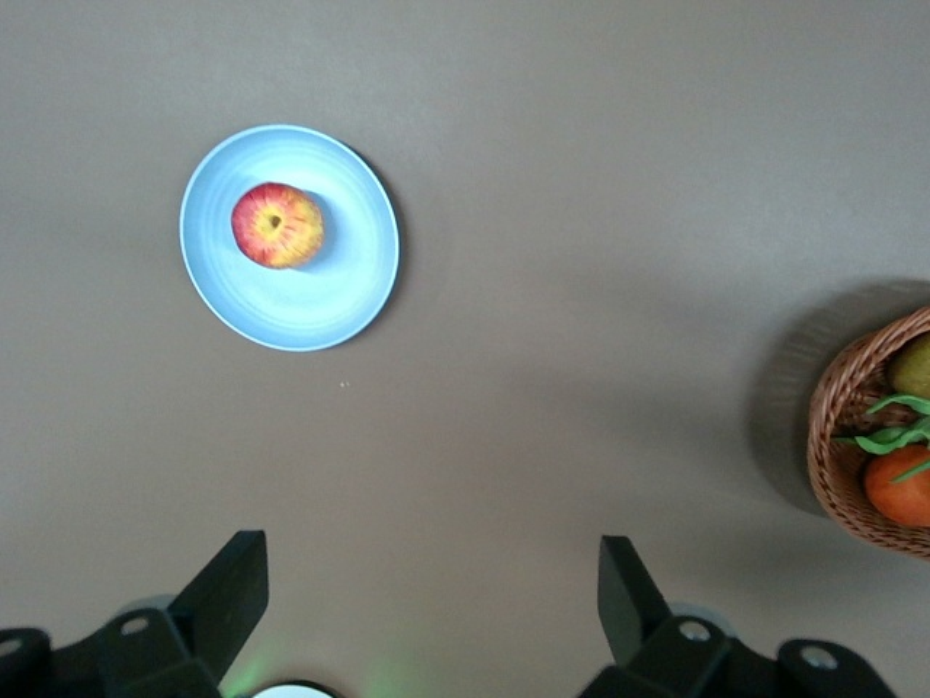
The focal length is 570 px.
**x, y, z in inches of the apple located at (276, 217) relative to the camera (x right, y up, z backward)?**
(-6.2, 4.4, -18.2)

